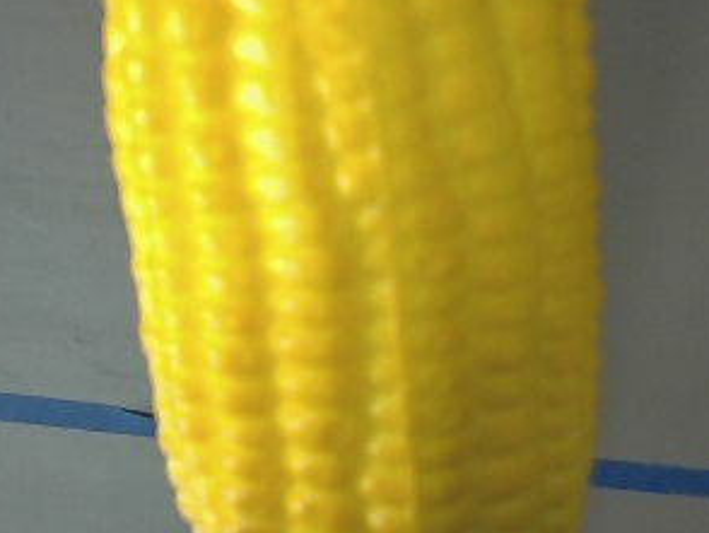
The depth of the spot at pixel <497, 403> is 0.12 metres.
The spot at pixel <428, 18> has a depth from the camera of 0.10 metres.
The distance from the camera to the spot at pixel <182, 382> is 0.12 metres.
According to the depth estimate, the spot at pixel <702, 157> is 0.36 metres from the camera.
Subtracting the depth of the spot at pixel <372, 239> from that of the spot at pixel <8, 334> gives 0.26 metres.
